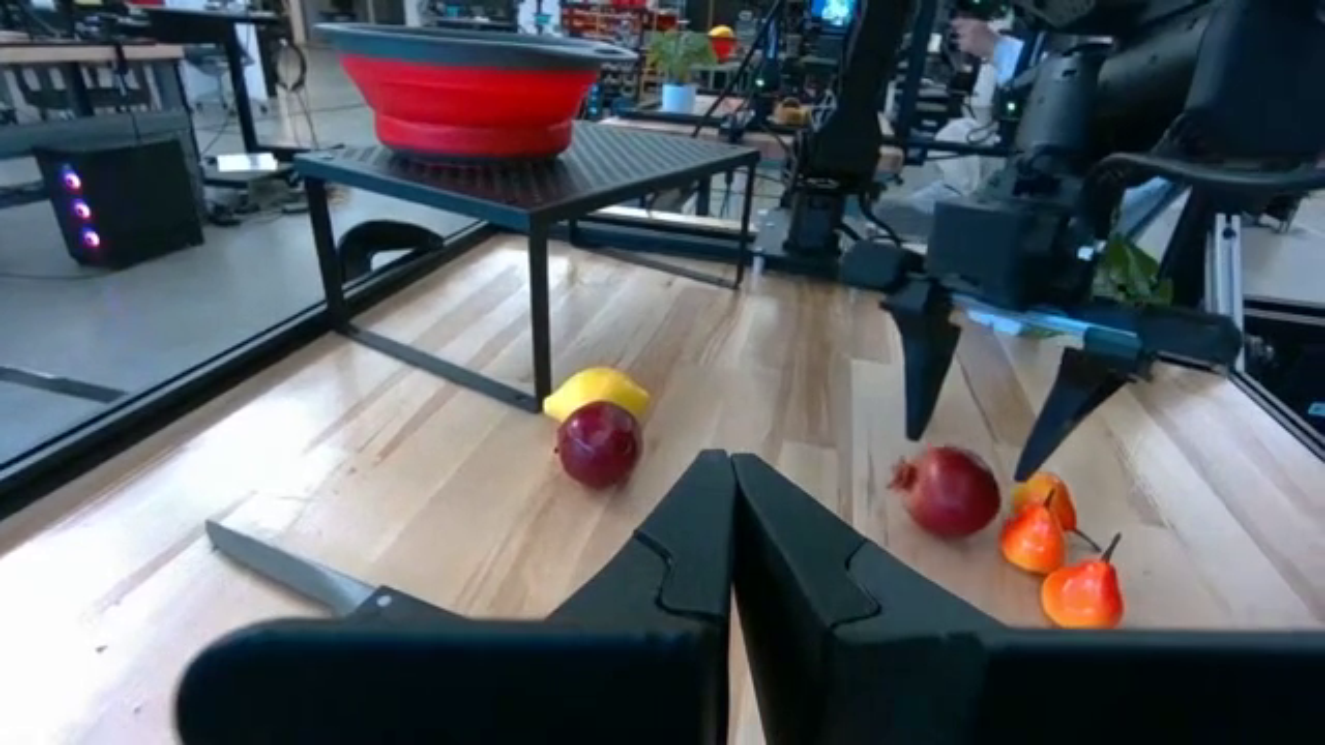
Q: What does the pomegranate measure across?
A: 47 millimeters
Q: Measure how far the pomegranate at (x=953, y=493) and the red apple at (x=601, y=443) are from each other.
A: 189 millimeters
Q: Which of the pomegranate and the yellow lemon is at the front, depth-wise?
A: The pomegranate
